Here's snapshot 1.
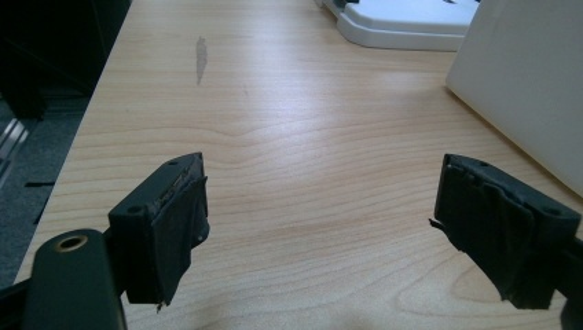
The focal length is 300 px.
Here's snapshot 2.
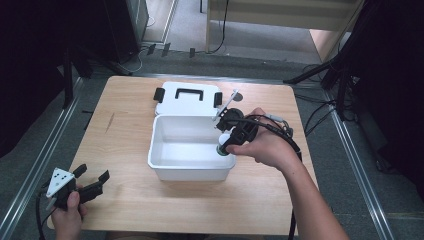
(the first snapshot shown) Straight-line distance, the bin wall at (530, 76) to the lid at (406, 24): 14.9 cm.
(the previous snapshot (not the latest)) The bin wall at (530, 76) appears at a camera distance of 19.8 cm.
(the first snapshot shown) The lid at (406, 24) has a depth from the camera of 31.1 cm.
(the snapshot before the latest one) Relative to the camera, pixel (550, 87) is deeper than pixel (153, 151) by 2.6 cm.
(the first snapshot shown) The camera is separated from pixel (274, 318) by 10.7 cm.
